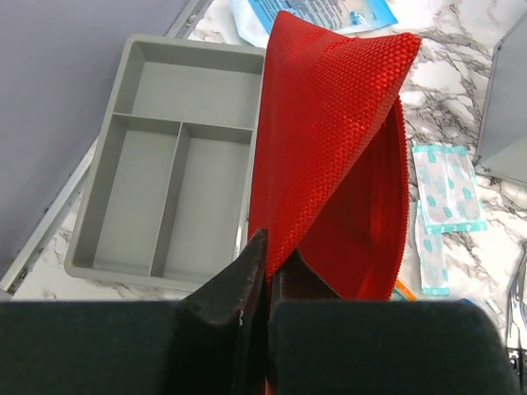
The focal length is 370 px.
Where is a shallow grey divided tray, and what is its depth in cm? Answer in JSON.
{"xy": [161, 223], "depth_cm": 32.1}
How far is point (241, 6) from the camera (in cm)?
39.6
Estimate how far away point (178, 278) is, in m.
0.336
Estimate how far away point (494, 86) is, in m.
0.379
